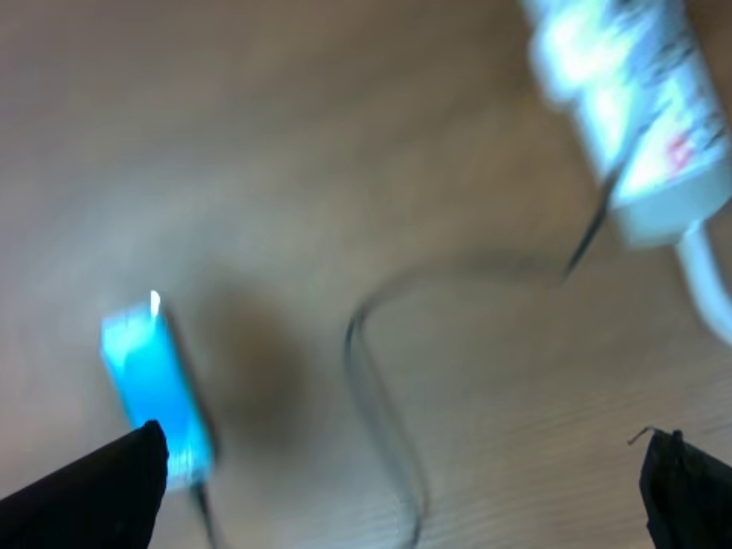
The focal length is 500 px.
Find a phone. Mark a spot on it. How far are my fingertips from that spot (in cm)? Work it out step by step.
Where the fingertips would meet: pixel (404, 454), depth ≈ 9.5 cm
Phone: pixel (144, 365), depth ≈ 41.6 cm
Forward = object depth - fingertip depth = 41.6 - 9.5 = 32.1 cm
Right of the fingertips ≈ -22.1 cm
Down from the fingertips ≈ 4.3 cm
Distance = sqrt(forward^2 + right^2 + down^2) = sqrt(32.1^2 + (-22.1)^2 + 4.3^2) = 39.2 cm
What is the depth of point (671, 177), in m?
0.31
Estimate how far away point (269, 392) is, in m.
0.40
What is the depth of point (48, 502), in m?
0.07
